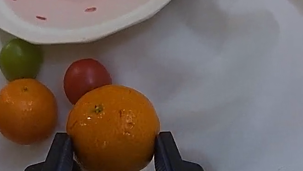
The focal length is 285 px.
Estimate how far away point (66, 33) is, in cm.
17.8
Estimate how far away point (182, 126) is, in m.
0.156
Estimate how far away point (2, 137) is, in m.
0.192
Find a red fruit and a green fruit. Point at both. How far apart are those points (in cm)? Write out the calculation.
Red fruit: at (85, 77), depth ≈ 16.9 cm
Green fruit: at (19, 58), depth ≈ 18.8 cm
Gap in the image plane ≈ 5.0 cm
Depth gap = 18.8 - 16.9 = 1.9 cm
Distance = √(gap in the image plane² + depth gap²) = √(5.0² + 1.9²) = 5.3 cm
